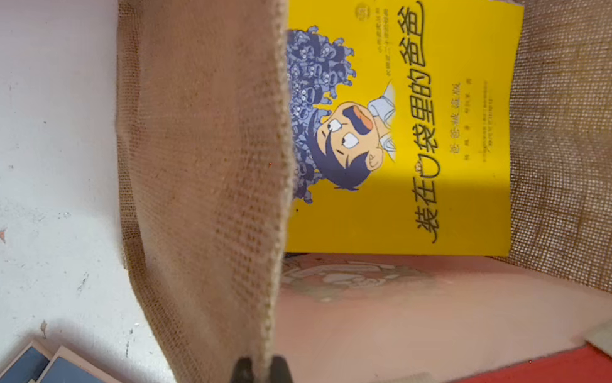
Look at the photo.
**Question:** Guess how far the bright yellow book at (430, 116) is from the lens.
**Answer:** The depth is 27cm.

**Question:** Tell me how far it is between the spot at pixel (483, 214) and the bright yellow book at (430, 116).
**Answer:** Somewhere around 7cm.

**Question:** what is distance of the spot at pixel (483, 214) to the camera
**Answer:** 28cm.

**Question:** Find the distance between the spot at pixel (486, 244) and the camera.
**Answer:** 28cm or so.

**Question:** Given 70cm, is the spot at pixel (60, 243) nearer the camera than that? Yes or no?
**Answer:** Yes.

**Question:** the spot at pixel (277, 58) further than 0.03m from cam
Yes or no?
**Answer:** Yes.

